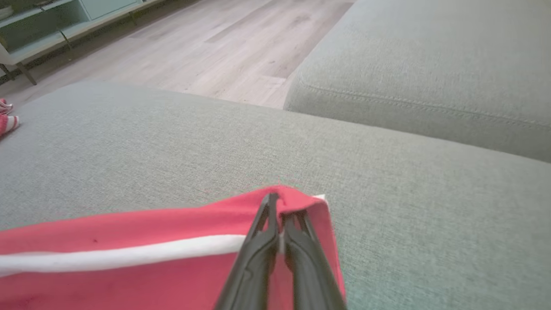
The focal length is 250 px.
If I'm looking through this camera, how far away is pixel (87, 118)?

About 33.0 centimetres.

Of pixel (153, 183) and pixel (317, 7), which one is farther from the camera?

Pixel (317, 7).

Looking at this photo, what's the depth of pixel (108, 19)?

About 179.1 centimetres.

Is pixel (228, 93) farther from the camera than pixel (540, 74)? Write 1 for yes and 0 for no.

1

depth of pixel (388, 230)

About 16.0 centimetres.

